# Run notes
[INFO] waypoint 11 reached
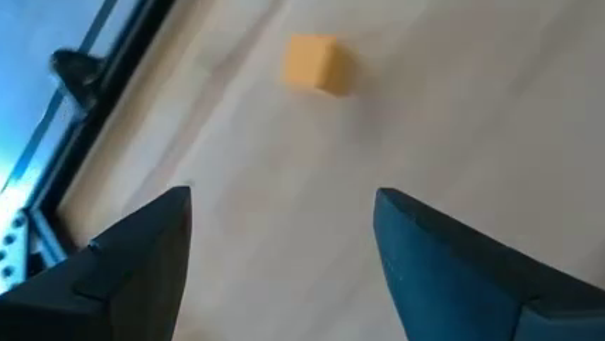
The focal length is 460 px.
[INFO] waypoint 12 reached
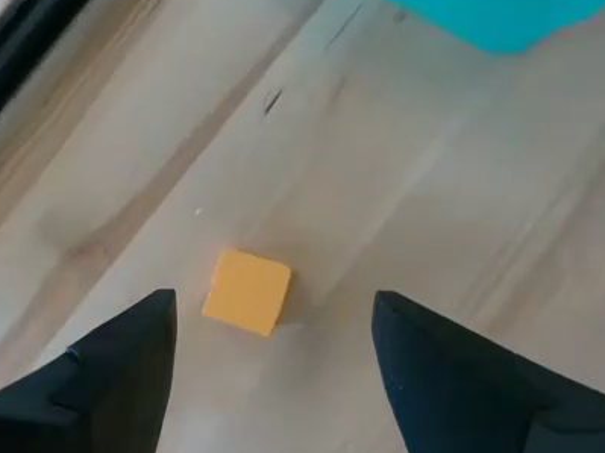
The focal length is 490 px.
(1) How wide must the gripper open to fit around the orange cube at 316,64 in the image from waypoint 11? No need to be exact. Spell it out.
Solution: five centimetres
